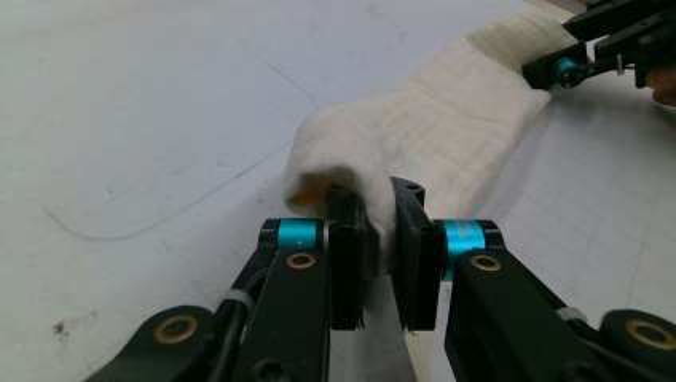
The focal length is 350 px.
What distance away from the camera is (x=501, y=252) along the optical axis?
74 mm

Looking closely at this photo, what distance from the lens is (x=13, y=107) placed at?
176 millimetres

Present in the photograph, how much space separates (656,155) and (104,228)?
343 millimetres

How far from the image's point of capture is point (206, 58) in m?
0.228

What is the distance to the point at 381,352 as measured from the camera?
11.4cm

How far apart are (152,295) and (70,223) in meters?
0.050

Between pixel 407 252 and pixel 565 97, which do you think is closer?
pixel 407 252

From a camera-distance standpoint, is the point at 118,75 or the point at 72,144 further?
the point at 118,75

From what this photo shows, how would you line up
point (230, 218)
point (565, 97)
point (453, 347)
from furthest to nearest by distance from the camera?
1. point (565, 97)
2. point (230, 218)
3. point (453, 347)

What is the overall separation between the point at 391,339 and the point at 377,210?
54mm

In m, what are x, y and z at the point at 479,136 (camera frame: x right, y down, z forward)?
(0.085, -0.033, 0.209)

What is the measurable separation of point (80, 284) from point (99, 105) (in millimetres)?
105

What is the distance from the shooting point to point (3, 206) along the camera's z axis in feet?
0.469

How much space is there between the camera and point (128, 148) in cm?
17.2

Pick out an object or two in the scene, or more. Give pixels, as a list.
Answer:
- fabric (383, 144)

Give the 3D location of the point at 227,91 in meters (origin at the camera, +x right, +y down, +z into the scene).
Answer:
(-0.068, -0.061, 0.211)

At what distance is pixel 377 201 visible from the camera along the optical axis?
0.309 ft

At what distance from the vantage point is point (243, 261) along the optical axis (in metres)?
0.145
